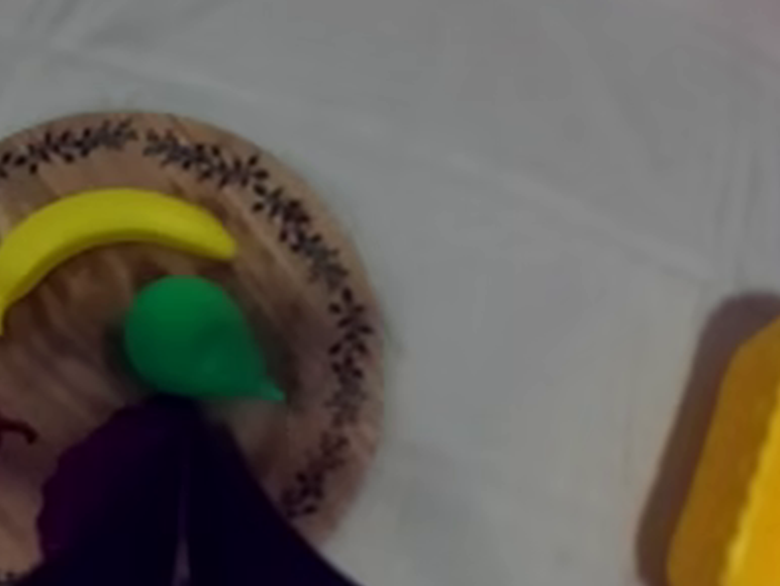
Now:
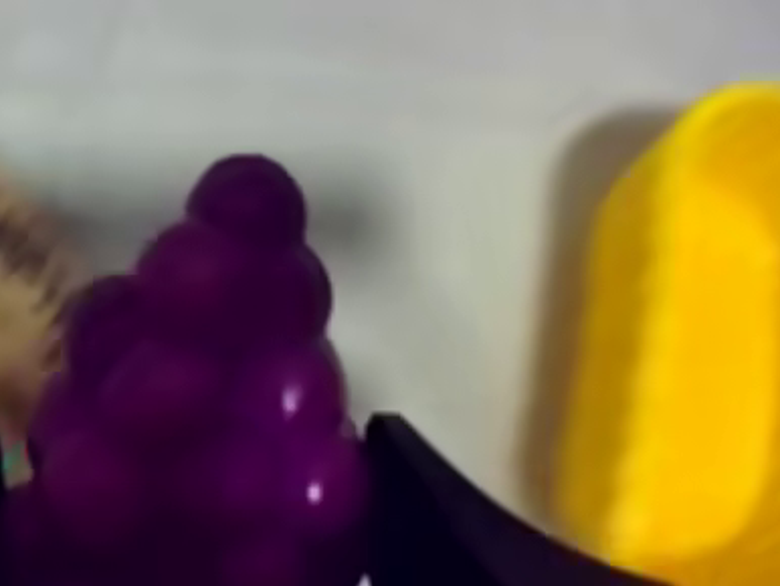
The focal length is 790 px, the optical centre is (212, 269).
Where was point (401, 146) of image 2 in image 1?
[612, 273]
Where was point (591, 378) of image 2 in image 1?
[704, 475]
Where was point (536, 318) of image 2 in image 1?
[673, 424]
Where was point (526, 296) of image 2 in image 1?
[670, 406]
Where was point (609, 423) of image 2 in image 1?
[716, 503]
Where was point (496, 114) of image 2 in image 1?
[679, 270]
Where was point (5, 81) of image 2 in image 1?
[341, 134]
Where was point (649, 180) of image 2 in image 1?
out of view
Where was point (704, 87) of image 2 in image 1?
out of view
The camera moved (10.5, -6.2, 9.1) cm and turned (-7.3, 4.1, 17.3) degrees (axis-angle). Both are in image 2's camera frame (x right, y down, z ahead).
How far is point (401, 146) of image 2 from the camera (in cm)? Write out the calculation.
Same point in image 1: (612, 273)
Lens distortion: too large to triangulate
Depth by eye ≈ 34.0 cm
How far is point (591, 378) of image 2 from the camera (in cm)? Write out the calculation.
Same point in image 1: (704, 475)
Lens distortion: too large to triangulate
Depth by eye ≈ 30.5 cm
